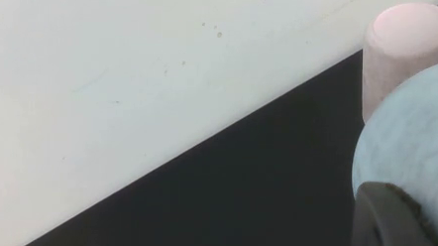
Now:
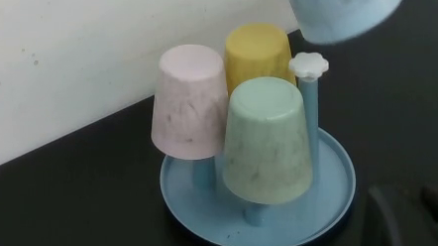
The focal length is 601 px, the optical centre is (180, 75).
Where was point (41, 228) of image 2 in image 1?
[244, 223]
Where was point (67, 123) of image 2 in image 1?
[263, 93]
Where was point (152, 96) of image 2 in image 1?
[360, 54]
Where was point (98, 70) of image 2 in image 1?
[292, 31]
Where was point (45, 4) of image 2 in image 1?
out of view
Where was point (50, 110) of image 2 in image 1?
[242, 82]
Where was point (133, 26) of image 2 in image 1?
out of view
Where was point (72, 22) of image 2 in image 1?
out of view
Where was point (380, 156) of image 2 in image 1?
out of view
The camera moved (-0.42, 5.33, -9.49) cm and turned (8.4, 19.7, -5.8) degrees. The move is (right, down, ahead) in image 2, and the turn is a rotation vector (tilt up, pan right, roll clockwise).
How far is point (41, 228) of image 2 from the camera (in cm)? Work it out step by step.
In image 1: (244, 223)
Lens distortion: small
Without the rotation = (244, 223) rotated by (-8.4, -19.7, 5.8) degrees = (11, 322)
Shift in y = 322 - 228 = 94 px
Pixels from centre = 322 - 75 = 247 px
Depth = (focal length · move down - pixels from centre · move ahead) / shift = (601 · 5.33 - 247 · (-9.49)) / 94 = (3203.33 - (-2344.03)) / 94 = 5547.36 / 94 = 59.0 cm
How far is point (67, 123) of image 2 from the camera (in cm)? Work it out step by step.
In image 1: (263, 93)
Lens distortion: small
Without the rotation = (263, 93) rotated by (-8.4, -19.7, 5.8) degrees = (47, 182)
Shift in y = 182 - 123 = 59 px
Pixels from centre = 182 - 75 = 107 px
Depth = (focal length · move down - pixels from centre · move ahead) / shift = (601 · 5.33 - 107 · (-9.49)) / 59 = (3203.33 - (-1015.43)) / 59 = 4218.76 / 59 = 71.5 cm
